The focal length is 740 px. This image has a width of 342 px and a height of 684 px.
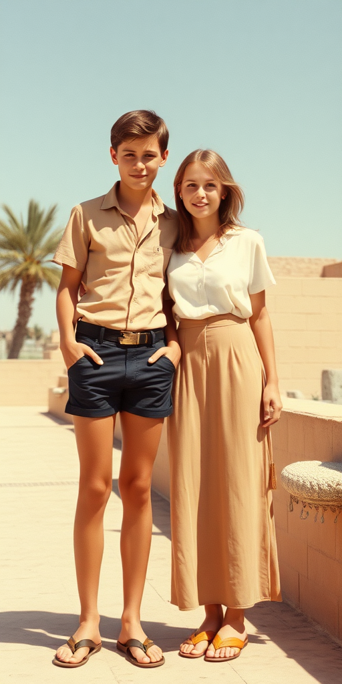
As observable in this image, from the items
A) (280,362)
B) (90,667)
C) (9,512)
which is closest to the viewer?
(90,667)

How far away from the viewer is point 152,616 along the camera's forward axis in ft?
11.0

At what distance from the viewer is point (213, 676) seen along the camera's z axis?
2645mm

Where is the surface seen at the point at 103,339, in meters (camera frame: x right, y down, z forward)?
(-0.25, -0.01, 2.77)

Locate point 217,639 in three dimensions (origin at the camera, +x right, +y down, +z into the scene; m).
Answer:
(0.18, 1.15, 2.85)

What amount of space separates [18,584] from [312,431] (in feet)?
5.81

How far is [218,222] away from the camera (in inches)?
119

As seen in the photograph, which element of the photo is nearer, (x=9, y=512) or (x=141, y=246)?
(x=141, y=246)

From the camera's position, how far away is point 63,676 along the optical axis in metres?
2.61

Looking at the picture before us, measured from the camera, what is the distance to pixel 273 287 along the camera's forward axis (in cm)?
1468

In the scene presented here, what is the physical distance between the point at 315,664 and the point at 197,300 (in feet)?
4.72

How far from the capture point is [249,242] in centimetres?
293

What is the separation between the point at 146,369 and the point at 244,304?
464mm

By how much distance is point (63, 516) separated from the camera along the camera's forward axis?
223 inches

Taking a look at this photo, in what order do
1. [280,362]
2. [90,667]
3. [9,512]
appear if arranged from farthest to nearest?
[280,362], [9,512], [90,667]

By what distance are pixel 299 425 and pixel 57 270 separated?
71.7ft

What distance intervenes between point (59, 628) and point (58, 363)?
63.1ft

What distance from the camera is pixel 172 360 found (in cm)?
285

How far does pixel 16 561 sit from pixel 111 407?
6.59 feet

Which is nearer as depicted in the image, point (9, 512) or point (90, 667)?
point (90, 667)

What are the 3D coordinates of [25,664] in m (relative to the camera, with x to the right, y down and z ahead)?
(-0.54, 1.19, 2.72)

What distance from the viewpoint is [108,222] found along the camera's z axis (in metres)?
2.84

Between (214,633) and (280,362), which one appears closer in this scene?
(214,633)
